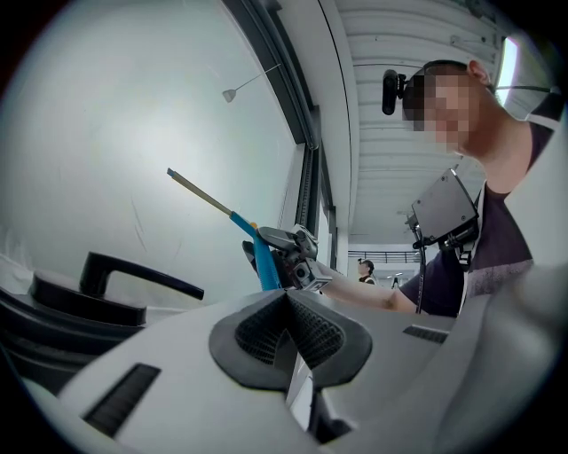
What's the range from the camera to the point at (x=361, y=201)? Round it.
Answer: approx. 2.38 metres
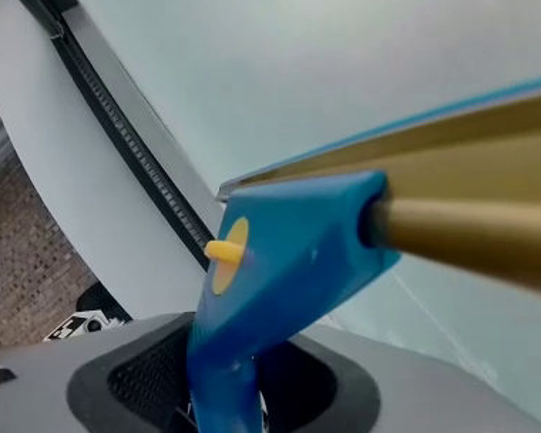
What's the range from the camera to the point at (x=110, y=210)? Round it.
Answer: approx. 0.39 metres
